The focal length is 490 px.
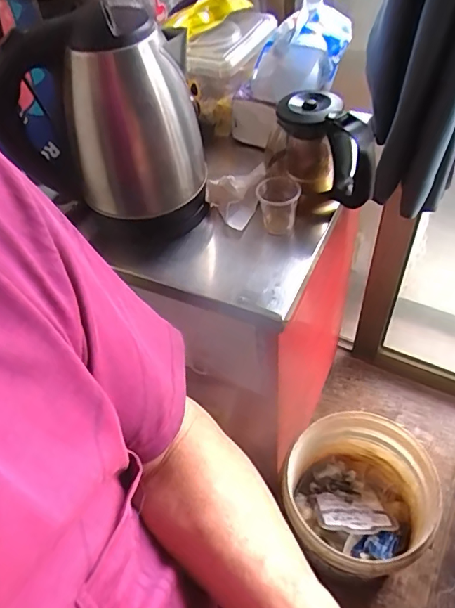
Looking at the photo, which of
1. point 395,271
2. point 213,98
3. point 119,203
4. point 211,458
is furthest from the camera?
point 395,271

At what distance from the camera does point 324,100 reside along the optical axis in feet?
1.887

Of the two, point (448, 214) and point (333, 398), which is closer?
point (448, 214)

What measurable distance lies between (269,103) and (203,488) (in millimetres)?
531

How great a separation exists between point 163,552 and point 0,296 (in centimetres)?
22.7

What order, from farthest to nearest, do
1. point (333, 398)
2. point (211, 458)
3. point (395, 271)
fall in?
point (333, 398) → point (395, 271) → point (211, 458)

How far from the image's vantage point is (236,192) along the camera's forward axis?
0.629 meters

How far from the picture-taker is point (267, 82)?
2.185 feet

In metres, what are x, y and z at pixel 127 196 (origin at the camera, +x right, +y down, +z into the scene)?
(-0.120, -0.129, 0.582)

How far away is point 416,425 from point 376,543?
1.128 feet

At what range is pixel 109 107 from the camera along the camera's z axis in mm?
519

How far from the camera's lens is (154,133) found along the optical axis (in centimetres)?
54.3

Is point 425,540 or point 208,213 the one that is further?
point 425,540

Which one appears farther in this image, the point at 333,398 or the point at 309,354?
the point at 309,354

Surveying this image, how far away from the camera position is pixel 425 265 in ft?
4.166

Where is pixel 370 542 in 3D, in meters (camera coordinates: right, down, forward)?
(0.266, 0.445, 0.915)

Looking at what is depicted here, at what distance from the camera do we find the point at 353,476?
1037 millimetres

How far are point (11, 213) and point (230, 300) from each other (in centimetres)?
32.8

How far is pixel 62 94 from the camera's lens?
515mm

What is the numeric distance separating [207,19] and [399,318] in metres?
0.879

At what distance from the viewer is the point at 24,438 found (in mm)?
210

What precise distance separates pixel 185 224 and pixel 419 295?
0.949 m

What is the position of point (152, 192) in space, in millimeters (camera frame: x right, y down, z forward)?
(-90, -134, 583)
